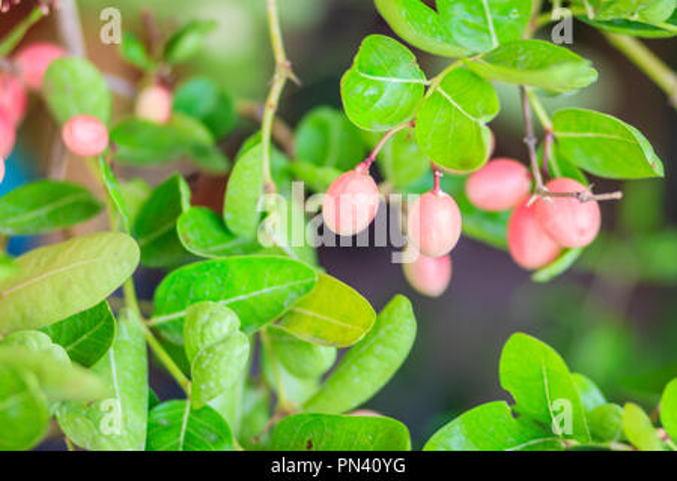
Query: Tell me how far into the scene the pink oval berry at (351, 202) sits, measured from the camera. Answer in m.
Result: ~0.301 m.
Query: What's the range from the camera to the red fruit at (530, 239)? Answer in m.
Result: ~0.325 m.
Query: The fruit stem at (382, 143) is how far from the camera? Answer in m.
Result: ~0.315 m.
Query: Depth estimate for the green leaf at (233, 290), please. Answer in m.
Result: ~0.303 m.
